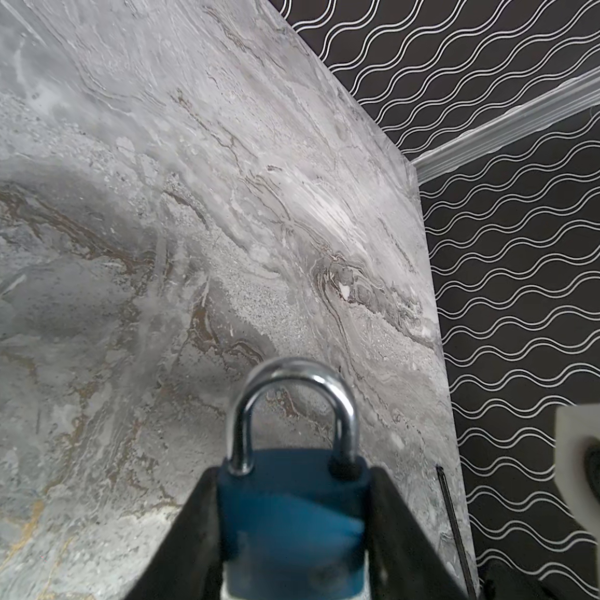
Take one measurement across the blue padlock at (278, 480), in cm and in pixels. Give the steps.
Physical span ~ 3.5 cm
Opposite edges: (219, 477), (368, 486)
Span in pixels = sqrt((368 - 219)**2 + (486 - 477)**2) = 149 px
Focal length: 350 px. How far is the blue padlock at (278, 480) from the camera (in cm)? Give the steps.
Depth = focal length * physical span / span in pixels = 350 * 3.5 / 149 = 8.2 cm
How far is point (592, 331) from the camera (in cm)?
50.5
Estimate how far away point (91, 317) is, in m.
0.19
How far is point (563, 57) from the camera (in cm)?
53.4
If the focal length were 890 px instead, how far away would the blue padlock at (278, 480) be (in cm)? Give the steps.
Depth = focal length * physical span / span in pixels = 890 * 3.5 / 149 = 20.9 cm
